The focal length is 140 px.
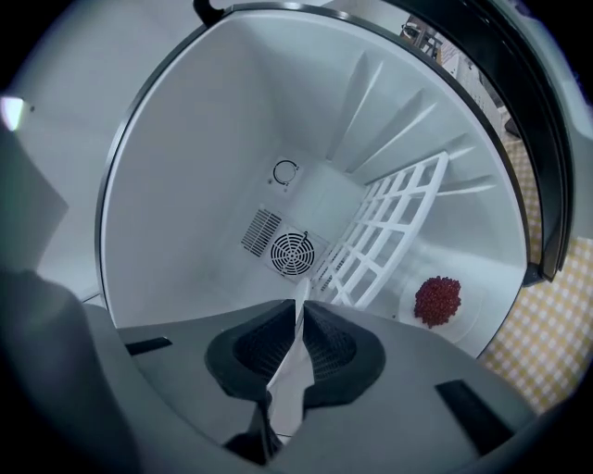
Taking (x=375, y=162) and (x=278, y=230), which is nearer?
(x=375, y=162)

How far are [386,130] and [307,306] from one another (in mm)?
156

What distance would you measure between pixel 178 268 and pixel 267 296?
0.590ft

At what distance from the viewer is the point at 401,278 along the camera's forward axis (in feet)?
0.836

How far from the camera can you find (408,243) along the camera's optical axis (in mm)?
84

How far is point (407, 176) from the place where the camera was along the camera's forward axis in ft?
0.394

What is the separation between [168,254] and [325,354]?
0.196 m

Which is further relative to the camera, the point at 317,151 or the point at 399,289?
the point at 399,289

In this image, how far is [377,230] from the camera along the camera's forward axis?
5.31 inches

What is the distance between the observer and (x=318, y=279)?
8.23 inches

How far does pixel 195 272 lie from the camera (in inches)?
8.67

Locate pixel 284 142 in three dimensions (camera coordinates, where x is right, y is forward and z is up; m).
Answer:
(-0.022, 0.212, 0.153)

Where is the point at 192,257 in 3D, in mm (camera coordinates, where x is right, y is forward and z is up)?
(-167, 189, -40)

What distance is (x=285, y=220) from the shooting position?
10.22 inches

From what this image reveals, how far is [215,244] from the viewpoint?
238 millimetres

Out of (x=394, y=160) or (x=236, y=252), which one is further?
(x=236, y=252)

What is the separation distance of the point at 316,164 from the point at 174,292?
1.075 ft
